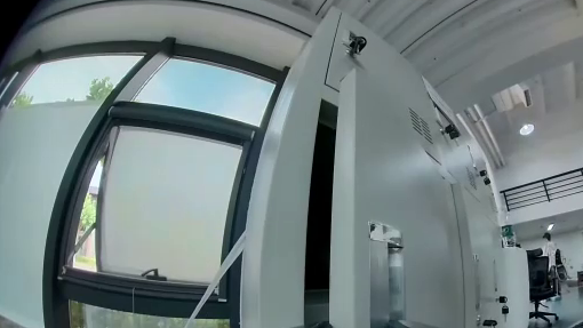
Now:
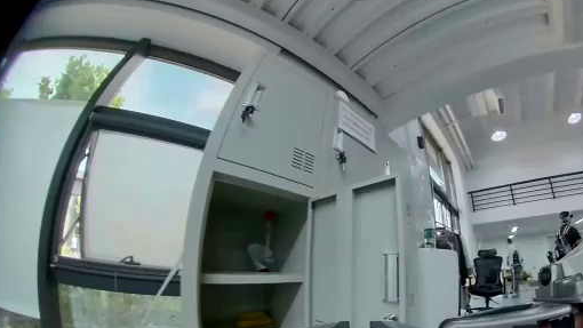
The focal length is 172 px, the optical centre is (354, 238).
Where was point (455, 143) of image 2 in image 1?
[484, 140]
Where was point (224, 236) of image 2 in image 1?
hidden
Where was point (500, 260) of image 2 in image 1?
[546, 260]
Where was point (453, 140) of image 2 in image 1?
[482, 137]
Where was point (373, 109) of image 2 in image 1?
hidden
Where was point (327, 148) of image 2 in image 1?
[432, 118]
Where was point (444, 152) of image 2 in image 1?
hidden
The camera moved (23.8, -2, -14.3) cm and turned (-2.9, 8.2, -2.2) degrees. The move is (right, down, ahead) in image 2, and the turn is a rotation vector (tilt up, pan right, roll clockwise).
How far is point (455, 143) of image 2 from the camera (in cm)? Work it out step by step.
In image 1: (484, 140)
Lens distortion: too large to triangulate
Depth by eye ≈ 486.3 cm
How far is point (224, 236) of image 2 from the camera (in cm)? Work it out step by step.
In image 1: hidden, so can't triangulate
Depth by eye ≈ 54.8 cm
